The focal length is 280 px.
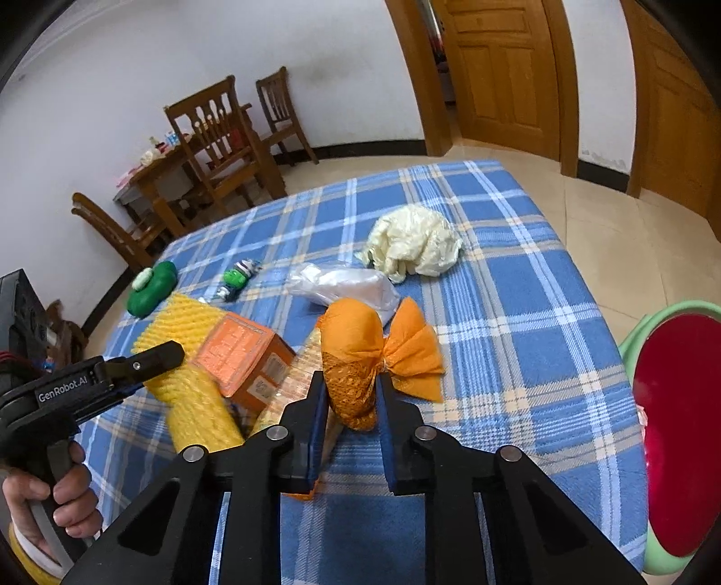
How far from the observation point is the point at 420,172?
305mm

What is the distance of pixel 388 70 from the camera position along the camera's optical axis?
48.80 inches

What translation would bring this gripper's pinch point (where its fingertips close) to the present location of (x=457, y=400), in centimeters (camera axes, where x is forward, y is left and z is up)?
(0.2, -5.2, -1.1)

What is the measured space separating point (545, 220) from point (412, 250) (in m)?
0.140

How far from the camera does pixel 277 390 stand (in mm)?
145

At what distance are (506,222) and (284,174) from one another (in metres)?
2.374

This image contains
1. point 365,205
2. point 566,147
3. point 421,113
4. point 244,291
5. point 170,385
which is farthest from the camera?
point 421,113

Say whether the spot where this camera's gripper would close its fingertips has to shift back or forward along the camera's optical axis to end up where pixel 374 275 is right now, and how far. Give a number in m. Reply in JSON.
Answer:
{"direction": "forward", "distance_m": 0.035}

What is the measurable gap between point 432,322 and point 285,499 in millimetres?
135

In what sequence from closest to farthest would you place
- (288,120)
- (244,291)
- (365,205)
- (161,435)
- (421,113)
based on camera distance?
1. (161,435)
2. (244,291)
3. (365,205)
4. (421,113)
5. (288,120)

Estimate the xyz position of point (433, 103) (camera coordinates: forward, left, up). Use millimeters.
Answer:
(1341, -494, 1275)

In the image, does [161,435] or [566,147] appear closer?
[161,435]

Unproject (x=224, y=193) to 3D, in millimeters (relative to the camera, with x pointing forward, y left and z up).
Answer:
(1225, 661, 583)

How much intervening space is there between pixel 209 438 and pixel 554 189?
5.286ft

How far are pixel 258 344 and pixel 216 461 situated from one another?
78 mm

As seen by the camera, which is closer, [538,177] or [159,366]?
[159,366]

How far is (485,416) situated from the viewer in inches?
4.74

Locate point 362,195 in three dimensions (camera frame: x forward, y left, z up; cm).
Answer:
(30.2, -0.9, 12.8)

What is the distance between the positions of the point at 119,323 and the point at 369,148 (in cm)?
197.8

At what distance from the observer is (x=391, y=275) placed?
19.1 cm

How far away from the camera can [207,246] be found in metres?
0.357

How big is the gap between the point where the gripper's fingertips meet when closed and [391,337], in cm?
2.8

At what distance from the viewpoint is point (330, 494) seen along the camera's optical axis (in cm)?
11.8

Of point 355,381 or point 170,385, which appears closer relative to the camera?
point 355,381

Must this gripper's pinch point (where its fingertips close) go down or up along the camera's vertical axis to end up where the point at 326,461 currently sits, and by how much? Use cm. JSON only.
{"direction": "down", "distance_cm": 4.4}

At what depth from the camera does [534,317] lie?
0.475 ft

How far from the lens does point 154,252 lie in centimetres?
188.4
